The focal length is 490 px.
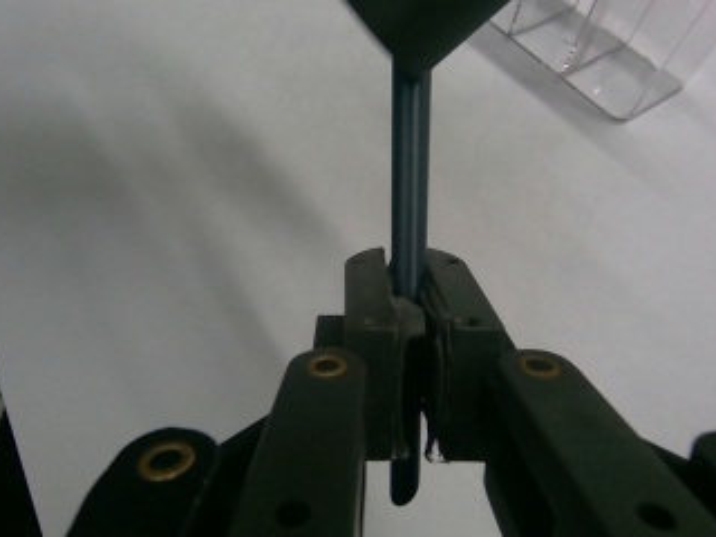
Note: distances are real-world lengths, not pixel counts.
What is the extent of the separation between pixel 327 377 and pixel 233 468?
0.057 ft

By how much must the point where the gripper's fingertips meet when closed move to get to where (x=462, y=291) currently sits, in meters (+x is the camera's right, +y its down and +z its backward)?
(0.011, -0.002, 0.024)

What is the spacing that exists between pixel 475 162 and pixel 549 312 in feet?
0.27

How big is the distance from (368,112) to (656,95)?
0.525 feet

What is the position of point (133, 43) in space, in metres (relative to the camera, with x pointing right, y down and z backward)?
(-0.125, -0.125, -0.269)

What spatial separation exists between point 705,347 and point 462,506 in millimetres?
120

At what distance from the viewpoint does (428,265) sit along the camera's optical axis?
101mm

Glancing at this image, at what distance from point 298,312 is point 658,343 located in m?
0.14

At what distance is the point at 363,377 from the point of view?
7.0cm

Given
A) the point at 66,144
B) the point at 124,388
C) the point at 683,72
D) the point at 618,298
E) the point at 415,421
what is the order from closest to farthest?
the point at 415,421 < the point at 124,388 < the point at 618,298 < the point at 66,144 < the point at 683,72

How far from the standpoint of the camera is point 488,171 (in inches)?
9.28

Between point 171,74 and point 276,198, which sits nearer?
point 276,198

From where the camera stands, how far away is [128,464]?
0.183 feet

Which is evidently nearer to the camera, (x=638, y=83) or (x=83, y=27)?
(x=638, y=83)

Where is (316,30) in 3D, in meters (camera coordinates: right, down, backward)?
(-0.024, -0.139, -0.283)

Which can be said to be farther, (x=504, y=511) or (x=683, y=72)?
(x=683, y=72)

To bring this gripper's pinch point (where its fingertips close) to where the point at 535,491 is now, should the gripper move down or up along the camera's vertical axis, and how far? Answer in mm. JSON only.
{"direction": "down", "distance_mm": 22}

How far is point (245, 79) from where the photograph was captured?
26.0 centimetres

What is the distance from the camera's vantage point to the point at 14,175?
0.724 feet

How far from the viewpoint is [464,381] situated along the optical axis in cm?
7.8

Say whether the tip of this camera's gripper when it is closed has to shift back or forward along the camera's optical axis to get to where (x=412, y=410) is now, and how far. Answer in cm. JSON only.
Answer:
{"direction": "back", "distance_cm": 2.6}

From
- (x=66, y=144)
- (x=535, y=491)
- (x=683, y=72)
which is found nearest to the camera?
(x=535, y=491)

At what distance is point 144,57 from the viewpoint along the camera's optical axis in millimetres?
264

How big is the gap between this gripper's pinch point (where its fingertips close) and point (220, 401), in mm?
96

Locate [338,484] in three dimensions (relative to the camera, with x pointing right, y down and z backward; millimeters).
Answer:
(-2, 23, -51)

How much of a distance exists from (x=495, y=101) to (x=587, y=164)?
0.06m

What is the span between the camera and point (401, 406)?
0.275 ft
